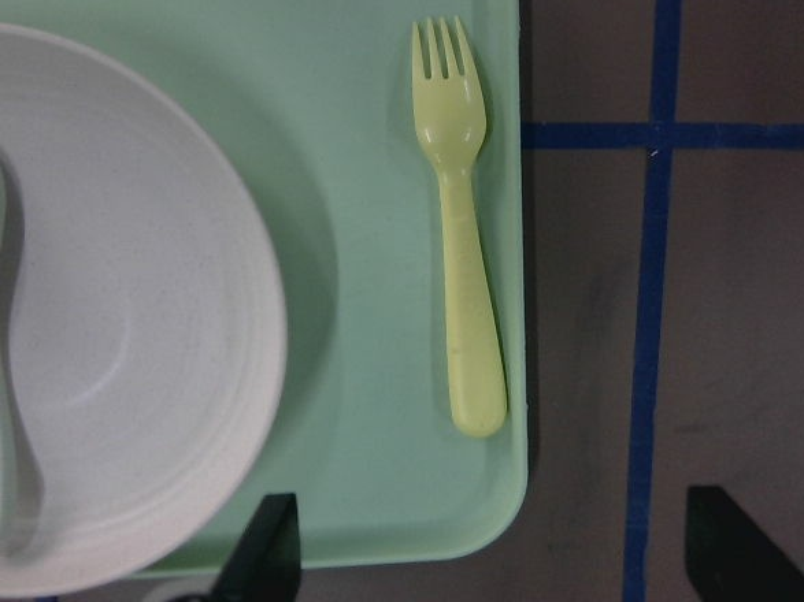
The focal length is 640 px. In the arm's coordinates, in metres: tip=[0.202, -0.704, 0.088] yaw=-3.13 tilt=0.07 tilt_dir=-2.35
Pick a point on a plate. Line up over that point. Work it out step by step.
Plate: at (144, 327)
Going straight down, the gripper lands at: (464, 416)
Offset right in the picture ≈ -0.118 m
Offset up in the picture ≈ 0.037 m
Picture right, in the arm's axes = (cos(yaw), sin(yaw)) = (cos(-3.13), sin(-3.13)) = (-1.000, -0.012)
Picture up, in the arm's axes = (-sin(yaw), cos(yaw)) = (0.012, -1.000)
Move = offset right × picture right + offset up × picture up = -0.118 × (-1.000, -0.012) + 0.037 × (0.012, -1.000) = (0.118, -0.036) m
Target = tip + move = (0.202, -0.704) + (0.118, -0.036) = (0.320, -0.740) m
Length of the move = √(0.118² + (-0.036)²) = 0.123 m
Lined up before the move (within 0.02 m)? 0.123 ≥ 0.02, so no
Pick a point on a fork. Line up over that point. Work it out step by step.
Fork: at (445, 88)
Going straight down, the gripper lands at: (464, 416)
Offset right in the picture ≈ -0.005 m
Offset up in the picture ≈ 0.121 m
Picture right, in the arm's axes = (cos(yaw), sin(yaw)) = (cos(-3.13), sin(-3.13)) = (-1.000, -0.012)
Picture up, in the arm's axes = (-sin(yaw), cos(yaw)) = (0.012, -1.000)
Move = offset right × picture right + offset up × picture up = -0.005 × (-1.000, -0.012) + 0.121 × (0.012, -1.000) = (0.006, -0.121) m
Target = tip + move = (0.202, -0.704) + (0.006, -0.121) = (0.208, -0.825) m
Length of the move = √(0.006² + (-0.121)²) = 0.121 m
Lined up before the move (within 0.02 m)? 0.121 ≥ 0.02, so no
